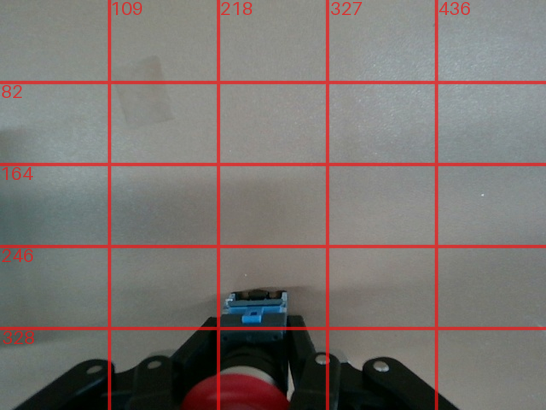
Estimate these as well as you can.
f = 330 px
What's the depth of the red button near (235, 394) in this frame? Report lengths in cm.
9.9 cm.
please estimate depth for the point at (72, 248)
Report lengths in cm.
16.8 cm.
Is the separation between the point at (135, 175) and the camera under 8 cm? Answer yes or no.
No.
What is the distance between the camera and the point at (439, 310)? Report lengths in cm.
17.3 cm.
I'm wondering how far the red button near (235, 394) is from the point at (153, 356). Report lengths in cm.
3.6 cm.
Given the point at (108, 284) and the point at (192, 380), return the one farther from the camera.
The point at (108, 284).
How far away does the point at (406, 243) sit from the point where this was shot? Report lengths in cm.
16.8 cm.
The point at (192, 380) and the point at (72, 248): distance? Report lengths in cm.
10.0 cm.
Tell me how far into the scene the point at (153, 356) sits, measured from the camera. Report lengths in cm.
11.7 cm.
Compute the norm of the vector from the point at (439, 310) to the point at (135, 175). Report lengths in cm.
17.1 cm.
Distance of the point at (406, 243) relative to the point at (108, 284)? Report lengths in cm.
15.5 cm.
